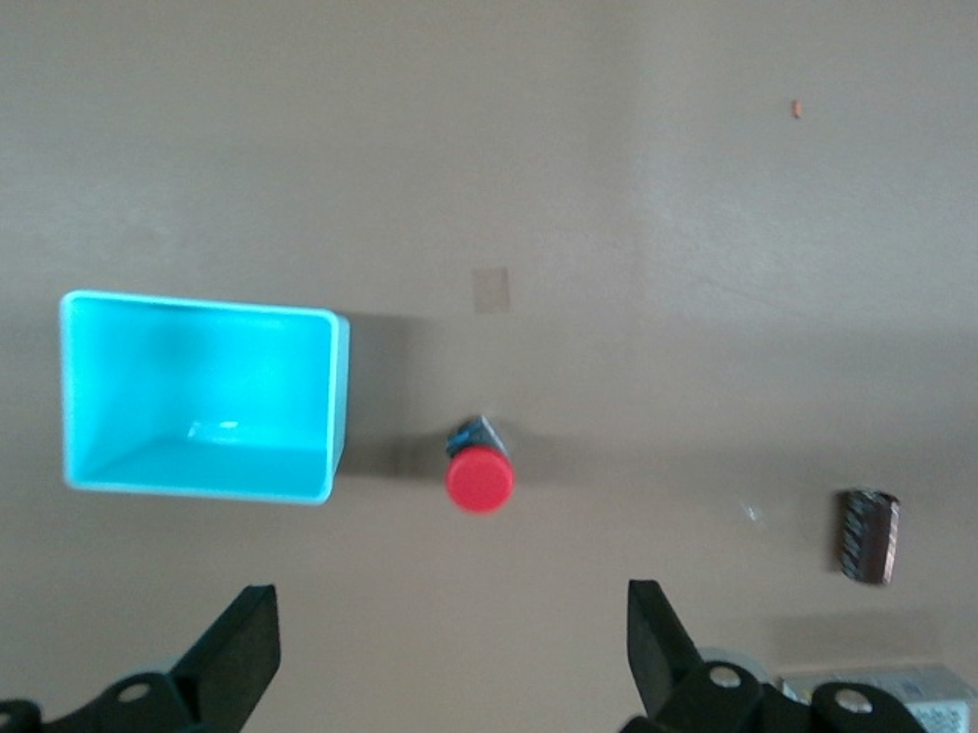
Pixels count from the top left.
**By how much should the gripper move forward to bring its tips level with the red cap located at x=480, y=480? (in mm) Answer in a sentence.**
Looking down the gripper's axis, the fingertips are behind the red cap located at x=480, y=480 by 158 millimetres.

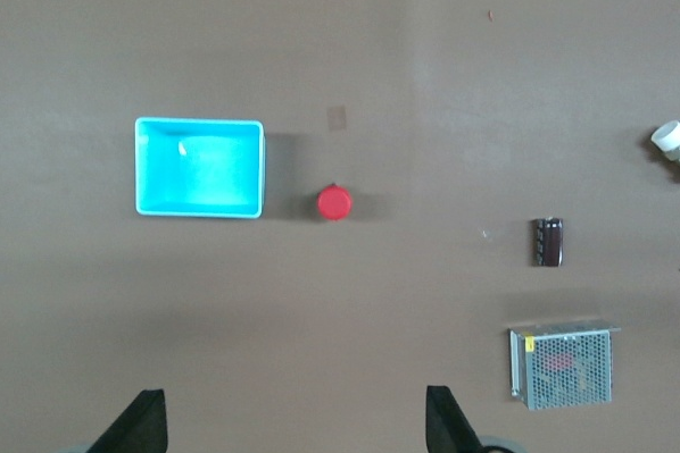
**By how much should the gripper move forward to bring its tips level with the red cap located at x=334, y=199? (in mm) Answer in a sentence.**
Looking down the gripper's axis, the fingertips are behind the red cap located at x=334, y=199 by 343 millimetres.

